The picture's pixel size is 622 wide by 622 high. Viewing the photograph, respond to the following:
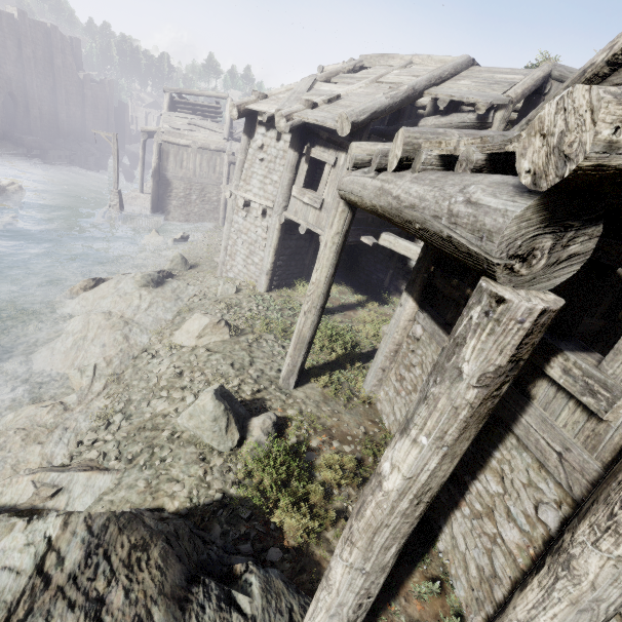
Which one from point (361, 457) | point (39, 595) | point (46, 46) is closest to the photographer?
point (39, 595)

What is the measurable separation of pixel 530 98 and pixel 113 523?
13.5m

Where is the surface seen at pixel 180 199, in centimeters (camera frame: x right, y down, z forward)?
(-1020, -872, 2542)

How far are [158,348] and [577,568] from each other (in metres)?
8.77

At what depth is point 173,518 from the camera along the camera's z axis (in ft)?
14.7

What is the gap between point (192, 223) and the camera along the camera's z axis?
25.7 m

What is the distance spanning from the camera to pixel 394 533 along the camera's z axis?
2.30 meters

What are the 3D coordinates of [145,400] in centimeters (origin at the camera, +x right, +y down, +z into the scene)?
(-347, 187, 692)

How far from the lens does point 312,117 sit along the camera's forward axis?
9.01 metres

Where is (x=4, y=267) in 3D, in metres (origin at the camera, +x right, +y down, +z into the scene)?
(-13.18, -1.90, 14.06)

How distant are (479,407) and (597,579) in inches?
87.8

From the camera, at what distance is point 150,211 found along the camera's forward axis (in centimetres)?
2524

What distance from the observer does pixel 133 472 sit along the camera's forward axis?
5.29m

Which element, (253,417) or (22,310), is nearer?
(253,417)

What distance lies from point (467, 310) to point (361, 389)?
6122mm

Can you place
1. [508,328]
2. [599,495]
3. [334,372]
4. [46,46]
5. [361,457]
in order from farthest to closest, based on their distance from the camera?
[46,46], [334,372], [361,457], [599,495], [508,328]

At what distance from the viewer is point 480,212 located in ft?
6.10

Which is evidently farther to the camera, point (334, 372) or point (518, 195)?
point (334, 372)

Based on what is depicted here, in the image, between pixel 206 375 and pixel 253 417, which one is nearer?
pixel 253 417

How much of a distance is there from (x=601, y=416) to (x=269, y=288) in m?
10.3

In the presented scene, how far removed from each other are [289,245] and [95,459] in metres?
8.61

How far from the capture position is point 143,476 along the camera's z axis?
17.0ft

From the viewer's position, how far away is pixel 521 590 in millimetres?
3283
